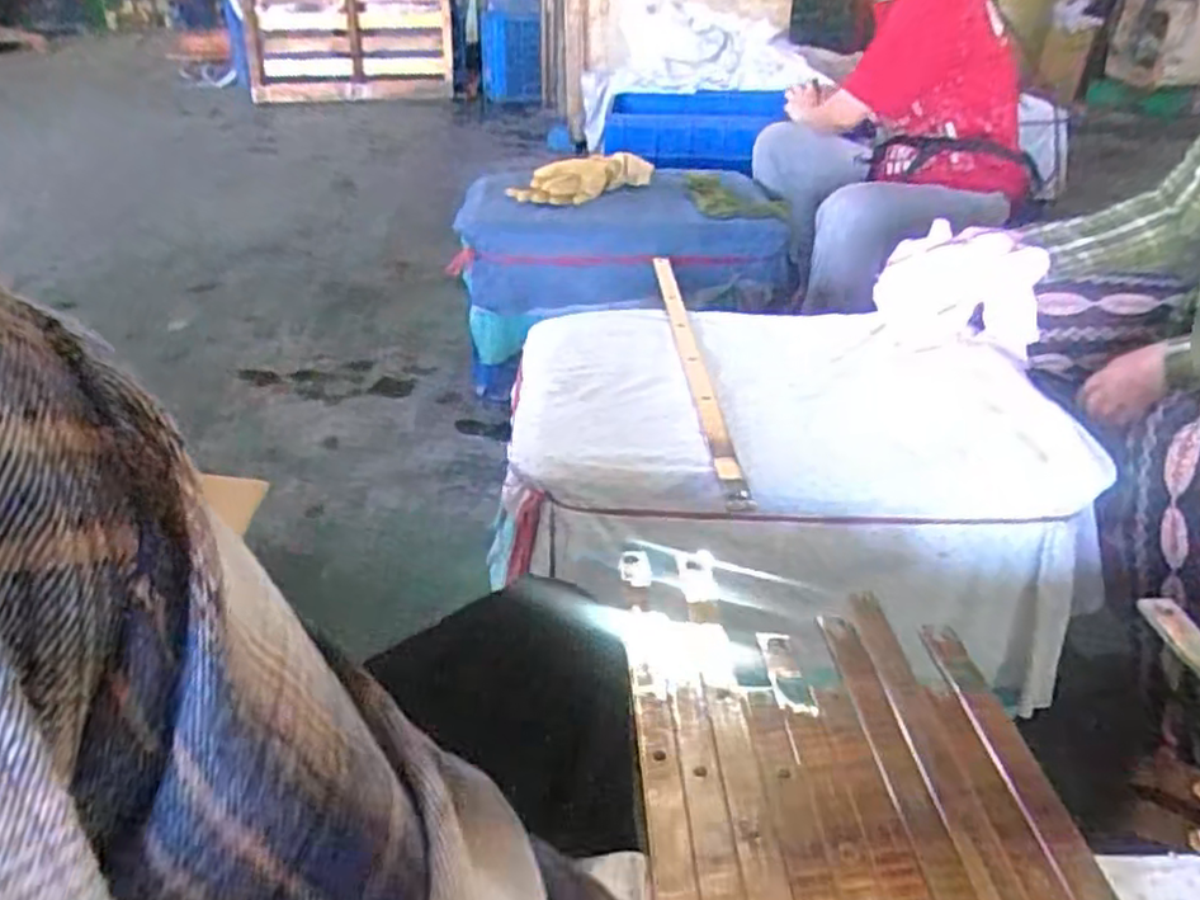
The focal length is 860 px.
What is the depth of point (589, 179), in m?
1.730
